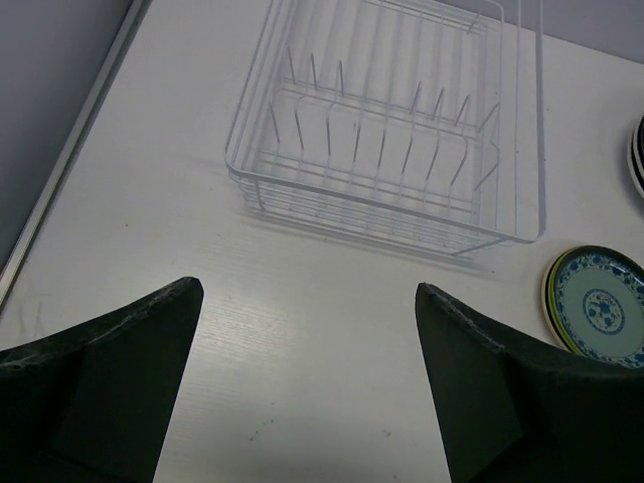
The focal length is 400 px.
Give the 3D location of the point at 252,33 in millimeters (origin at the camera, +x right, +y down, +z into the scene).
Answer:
(-92, -279, 518)

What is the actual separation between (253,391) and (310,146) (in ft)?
0.936

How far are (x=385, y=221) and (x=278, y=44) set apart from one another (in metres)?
0.277

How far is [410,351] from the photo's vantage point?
16.73 inches

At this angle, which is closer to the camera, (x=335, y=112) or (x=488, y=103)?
(x=335, y=112)

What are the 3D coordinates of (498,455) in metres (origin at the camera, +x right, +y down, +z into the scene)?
(0.036, 0.042, 0.079)

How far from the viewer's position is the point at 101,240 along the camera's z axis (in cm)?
40.8

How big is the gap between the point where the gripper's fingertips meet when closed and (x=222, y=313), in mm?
279

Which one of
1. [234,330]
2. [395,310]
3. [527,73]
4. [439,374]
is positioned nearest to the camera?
[439,374]

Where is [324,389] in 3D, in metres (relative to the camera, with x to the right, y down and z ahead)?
(0.003, 0.146, 0.399)

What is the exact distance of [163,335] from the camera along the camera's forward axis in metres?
0.117

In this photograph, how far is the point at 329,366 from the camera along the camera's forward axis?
40.7 cm

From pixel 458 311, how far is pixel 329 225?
0.349 m

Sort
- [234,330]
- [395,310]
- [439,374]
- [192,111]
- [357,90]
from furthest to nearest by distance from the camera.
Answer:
[357,90] > [192,111] > [395,310] > [234,330] > [439,374]

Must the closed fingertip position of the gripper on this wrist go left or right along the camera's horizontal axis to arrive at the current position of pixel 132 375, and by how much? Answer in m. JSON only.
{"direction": "left", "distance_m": 0.042}

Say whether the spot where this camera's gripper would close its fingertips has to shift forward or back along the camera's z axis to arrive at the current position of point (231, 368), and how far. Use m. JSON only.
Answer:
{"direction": "forward", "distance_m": 0.242}

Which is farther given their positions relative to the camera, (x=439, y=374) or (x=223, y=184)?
(x=223, y=184)

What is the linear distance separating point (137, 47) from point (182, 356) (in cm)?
48.6

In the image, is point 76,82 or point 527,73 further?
point 527,73

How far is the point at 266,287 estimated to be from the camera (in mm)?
421

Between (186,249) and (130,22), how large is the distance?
0.314 metres

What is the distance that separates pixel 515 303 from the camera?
46.2 centimetres

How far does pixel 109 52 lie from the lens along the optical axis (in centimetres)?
48.6

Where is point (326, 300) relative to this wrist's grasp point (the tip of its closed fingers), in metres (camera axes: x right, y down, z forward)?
(0.011, 0.043, 0.278)

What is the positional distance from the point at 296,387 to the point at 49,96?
41.3 cm

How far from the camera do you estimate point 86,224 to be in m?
0.411

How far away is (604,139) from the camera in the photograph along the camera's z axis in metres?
0.563
